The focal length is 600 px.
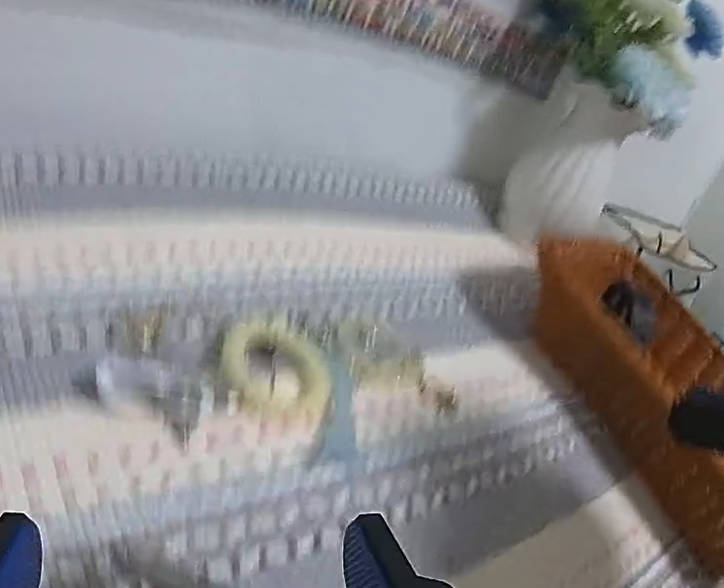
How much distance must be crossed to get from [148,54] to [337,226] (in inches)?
6.80

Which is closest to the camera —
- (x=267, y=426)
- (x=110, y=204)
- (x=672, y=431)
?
(x=672, y=431)

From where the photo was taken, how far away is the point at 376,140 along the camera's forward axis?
0.50m

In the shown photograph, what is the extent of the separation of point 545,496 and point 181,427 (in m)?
0.20

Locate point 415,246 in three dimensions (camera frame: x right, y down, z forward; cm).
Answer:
(4.1, -3.6, 45.4)

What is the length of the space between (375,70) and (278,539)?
14.12 inches

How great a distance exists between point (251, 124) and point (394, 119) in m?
0.13

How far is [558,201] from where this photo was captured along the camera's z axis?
0.51m

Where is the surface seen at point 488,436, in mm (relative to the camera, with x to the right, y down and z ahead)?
(73, 76, 323)

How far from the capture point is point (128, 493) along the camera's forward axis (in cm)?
20.1

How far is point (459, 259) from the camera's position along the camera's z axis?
0.48 m

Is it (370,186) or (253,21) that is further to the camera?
(370,186)

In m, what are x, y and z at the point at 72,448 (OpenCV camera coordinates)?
(-0.109, 0.059, 0.203)

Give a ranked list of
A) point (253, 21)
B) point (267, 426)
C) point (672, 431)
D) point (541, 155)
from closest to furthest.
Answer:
1. point (672, 431)
2. point (267, 426)
3. point (253, 21)
4. point (541, 155)

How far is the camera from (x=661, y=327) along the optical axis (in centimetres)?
48.7

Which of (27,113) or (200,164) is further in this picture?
(200,164)

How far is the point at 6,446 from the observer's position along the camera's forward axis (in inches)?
7.47

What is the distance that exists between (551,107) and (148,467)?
538mm

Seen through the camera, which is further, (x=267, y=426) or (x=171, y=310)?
(x=171, y=310)

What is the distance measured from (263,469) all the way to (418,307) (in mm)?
184

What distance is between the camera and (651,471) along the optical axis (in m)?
0.36

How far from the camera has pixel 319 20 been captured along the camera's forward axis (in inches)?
15.52

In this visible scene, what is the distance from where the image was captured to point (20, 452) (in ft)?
0.62
